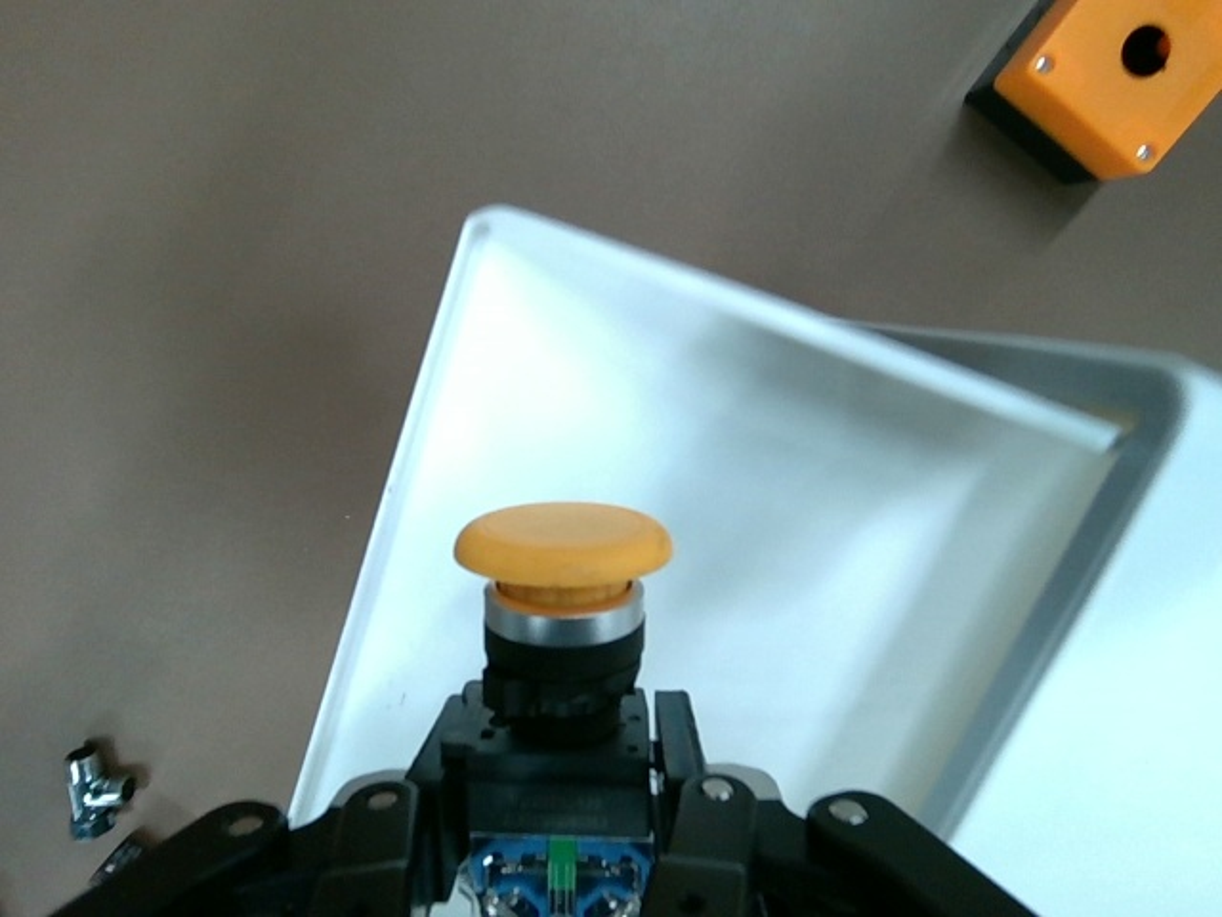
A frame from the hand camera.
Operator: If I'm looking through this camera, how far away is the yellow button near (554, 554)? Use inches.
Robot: 5.0 in
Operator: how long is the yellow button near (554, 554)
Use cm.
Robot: 3.7 cm
